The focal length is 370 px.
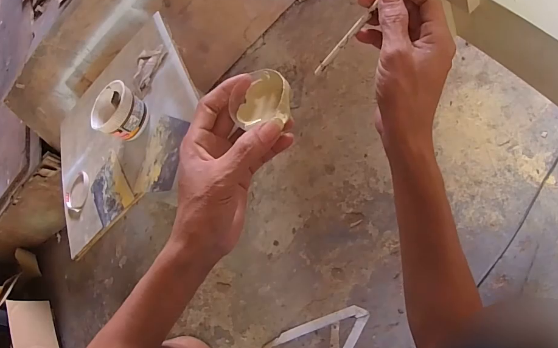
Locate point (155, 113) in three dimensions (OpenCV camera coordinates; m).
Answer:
(-0.223, -0.103, 0.638)

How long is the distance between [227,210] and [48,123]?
0.94 meters

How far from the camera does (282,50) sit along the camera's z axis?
997 millimetres

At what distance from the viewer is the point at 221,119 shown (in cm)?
33.3

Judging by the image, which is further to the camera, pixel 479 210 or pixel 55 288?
pixel 55 288

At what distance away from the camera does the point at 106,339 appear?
0.30 m

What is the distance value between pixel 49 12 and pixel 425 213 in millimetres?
1579

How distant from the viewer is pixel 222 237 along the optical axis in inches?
12.22

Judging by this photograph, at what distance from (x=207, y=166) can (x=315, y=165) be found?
53.5 centimetres

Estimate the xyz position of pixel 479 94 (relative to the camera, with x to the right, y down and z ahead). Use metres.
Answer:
(0.404, -0.155, 0.664)

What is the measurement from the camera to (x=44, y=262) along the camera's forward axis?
134.8 cm

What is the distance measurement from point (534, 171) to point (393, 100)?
477mm

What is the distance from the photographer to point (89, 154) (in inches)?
28.26

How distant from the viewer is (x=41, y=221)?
1198mm

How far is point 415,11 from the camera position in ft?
0.92

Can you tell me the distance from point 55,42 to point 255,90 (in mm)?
894

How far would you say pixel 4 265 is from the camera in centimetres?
143.5

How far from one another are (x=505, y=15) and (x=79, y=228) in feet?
2.54

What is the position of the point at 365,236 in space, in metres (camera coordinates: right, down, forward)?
(0.166, 0.125, 0.708)
